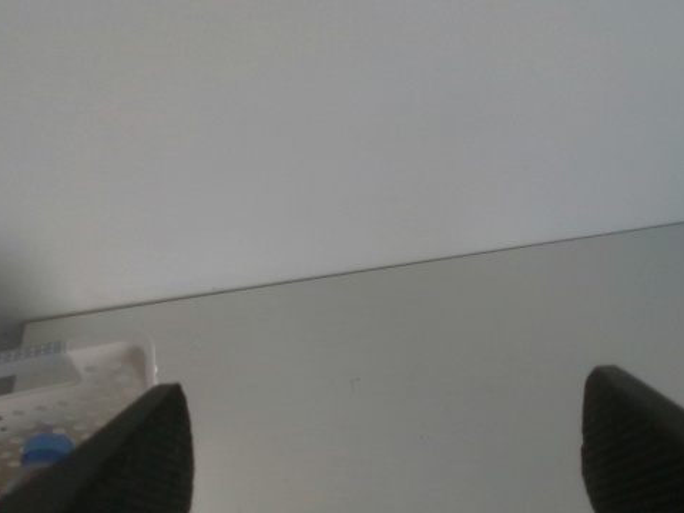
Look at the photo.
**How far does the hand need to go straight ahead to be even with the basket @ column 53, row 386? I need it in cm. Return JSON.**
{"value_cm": 26.2}

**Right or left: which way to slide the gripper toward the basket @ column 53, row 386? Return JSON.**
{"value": "left"}

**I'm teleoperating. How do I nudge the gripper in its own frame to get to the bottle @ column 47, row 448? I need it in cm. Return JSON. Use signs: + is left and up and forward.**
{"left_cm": 22.2, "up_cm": -20.5, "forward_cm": 26.3}

